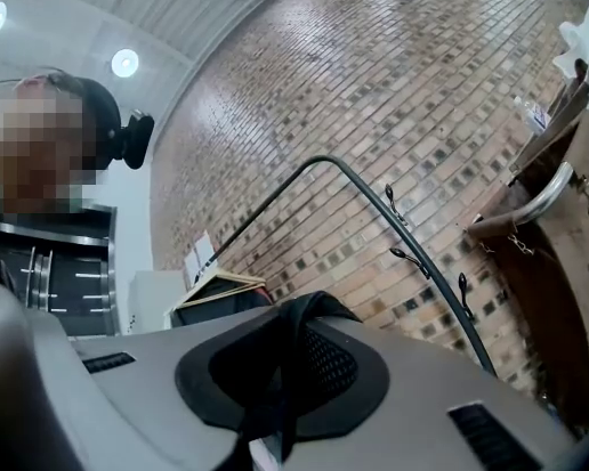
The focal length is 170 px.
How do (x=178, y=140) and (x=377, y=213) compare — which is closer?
(x=377, y=213)

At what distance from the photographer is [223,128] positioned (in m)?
1.382

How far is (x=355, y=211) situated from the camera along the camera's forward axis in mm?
728

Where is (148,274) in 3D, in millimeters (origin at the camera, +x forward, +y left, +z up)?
(1249, 1266, -375)

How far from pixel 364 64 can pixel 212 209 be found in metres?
1.482

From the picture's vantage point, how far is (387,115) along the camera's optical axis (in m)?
0.651

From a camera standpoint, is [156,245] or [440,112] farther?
[156,245]

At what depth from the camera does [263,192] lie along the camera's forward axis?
1023 millimetres

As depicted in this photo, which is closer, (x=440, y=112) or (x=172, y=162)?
(x=440, y=112)

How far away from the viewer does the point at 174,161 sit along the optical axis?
6.603 feet

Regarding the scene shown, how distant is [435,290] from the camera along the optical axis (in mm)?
545

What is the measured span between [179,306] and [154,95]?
4817mm

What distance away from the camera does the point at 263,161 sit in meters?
1.045

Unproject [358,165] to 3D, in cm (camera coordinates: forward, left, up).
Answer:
(72.5, -29.9, 31.4)

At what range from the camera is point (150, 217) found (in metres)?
2.343

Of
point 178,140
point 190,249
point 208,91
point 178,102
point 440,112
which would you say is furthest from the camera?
point 178,102

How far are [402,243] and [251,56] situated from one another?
94.53 inches

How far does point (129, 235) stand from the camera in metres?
1.982

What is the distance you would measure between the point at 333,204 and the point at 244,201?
61.1 cm

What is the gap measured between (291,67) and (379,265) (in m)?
1.523

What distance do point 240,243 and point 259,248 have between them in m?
0.172

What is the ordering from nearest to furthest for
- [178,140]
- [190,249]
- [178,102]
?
[190,249] < [178,140] < [178,102]

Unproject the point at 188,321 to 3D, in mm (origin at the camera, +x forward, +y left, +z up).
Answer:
(679, 468, -397)
